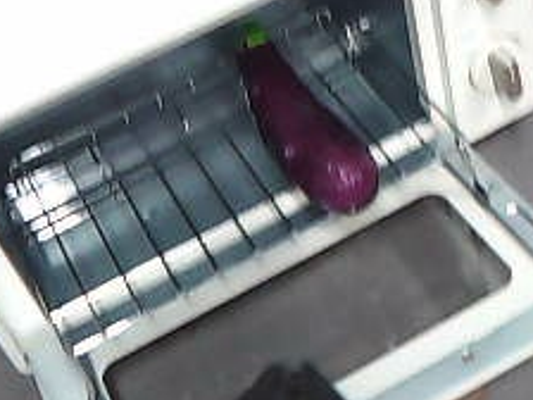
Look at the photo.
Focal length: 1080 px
**which way does the dark purple eggplant seen at 310,144 need to move to get to the rack seen at 136,205? left or right?**
Left.

**To bring the dark purple eggplant seen at 310,144 over to the rack seen at 136,205, does the robot need to move it down or up in the image?**
Down.

**Is the dark purple eggplant seen at 310,144 narrow enough for the jaws at an opening of 3 inches? (yes/no)**
Yes.

